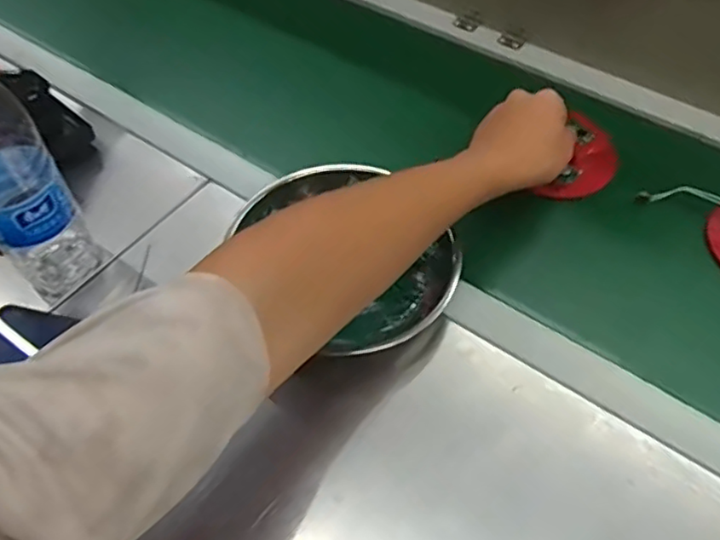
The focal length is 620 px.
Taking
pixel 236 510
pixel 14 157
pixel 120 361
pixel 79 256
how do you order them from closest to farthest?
pixel 120 361 → pixel 236 510 → pixel 14 157 → pixel 79 256

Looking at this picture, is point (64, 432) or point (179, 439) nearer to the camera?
point (64, 432)

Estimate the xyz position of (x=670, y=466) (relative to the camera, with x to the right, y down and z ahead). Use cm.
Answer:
(21.7, 13.8, 43.8)

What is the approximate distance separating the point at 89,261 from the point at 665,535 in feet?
1.609

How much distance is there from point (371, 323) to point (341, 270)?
0.411 feet

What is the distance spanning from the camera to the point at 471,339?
0.494 meters

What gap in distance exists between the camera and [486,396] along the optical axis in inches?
18.22

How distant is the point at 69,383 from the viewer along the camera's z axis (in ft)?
0.798

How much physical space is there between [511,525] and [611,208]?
1.060ft

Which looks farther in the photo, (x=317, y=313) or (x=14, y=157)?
(x=14, y=157)

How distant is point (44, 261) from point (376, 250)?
0.321 metres

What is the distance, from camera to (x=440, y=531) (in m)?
0.409

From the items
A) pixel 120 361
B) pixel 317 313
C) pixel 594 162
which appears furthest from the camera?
pixel 594 162

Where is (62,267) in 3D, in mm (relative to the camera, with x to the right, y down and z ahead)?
(-258, -3, 537)

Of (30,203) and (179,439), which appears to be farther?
(30,203)

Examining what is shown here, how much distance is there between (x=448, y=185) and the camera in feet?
1.414

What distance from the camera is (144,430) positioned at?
0.827 ft

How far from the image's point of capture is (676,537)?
16.00 inches

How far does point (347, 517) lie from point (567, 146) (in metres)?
0.351

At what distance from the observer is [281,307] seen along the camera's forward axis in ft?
1.120

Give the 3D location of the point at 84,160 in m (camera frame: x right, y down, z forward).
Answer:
(-0.277, -0.110, 0.620)

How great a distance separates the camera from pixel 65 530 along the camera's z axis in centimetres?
22.4

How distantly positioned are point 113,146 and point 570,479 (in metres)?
0.521
